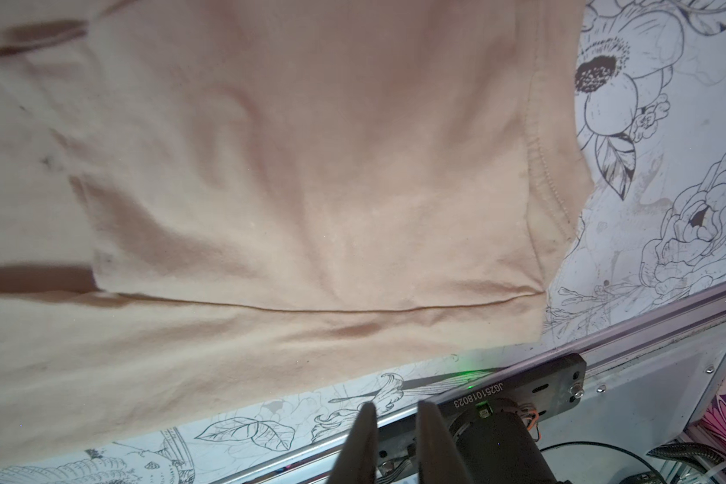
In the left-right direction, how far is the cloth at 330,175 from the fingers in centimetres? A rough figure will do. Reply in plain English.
Something like 3 cm to the left.
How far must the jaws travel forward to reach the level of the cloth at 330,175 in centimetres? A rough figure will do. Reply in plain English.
8 cm ahead.
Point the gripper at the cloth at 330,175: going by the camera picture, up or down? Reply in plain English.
Shift up.
